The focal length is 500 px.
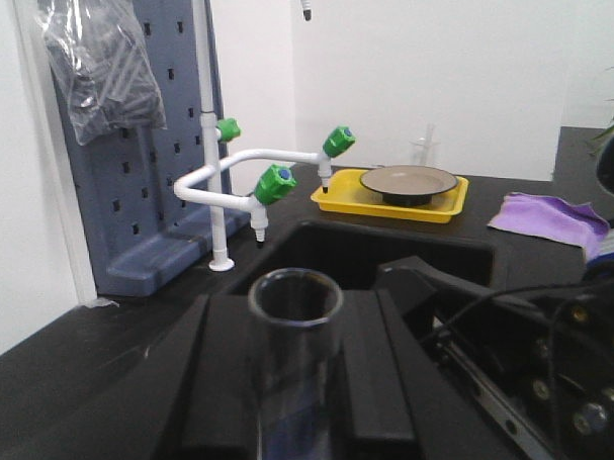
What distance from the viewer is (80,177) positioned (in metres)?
0.741

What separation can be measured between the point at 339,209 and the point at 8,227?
67.1 centimetres

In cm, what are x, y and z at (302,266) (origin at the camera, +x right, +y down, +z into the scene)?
(-1.0, 8.1, 110.6)

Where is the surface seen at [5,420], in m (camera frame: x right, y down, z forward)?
(-0.352, 0.222, 0.582)

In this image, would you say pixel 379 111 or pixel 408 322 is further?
pixel 379 111

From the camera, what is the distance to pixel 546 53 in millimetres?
1223

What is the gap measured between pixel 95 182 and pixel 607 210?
106.3 cm

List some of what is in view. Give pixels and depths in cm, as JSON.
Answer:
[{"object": "test tube", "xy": [295, 300], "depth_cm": 11.0}, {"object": "purple cloth", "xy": [546, 216], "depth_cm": 107.2}, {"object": "white faucet", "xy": [229, 200], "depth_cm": 69.1}, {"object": "yellow tray", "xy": [348, 194], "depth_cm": 121.8}]

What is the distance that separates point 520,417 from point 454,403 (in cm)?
17.3

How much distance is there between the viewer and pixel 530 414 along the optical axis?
0.228 m

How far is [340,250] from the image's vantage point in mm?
1080

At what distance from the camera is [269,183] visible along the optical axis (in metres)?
0.647

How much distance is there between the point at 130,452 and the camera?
0.222 ft

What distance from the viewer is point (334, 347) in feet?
0.324

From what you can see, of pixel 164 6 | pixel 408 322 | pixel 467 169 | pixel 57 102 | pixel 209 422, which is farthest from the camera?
pixel 467 169

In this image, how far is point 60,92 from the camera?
679 millimetres

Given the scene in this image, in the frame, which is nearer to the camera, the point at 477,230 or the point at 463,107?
the point at 477,230

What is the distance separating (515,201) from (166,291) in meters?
0.792
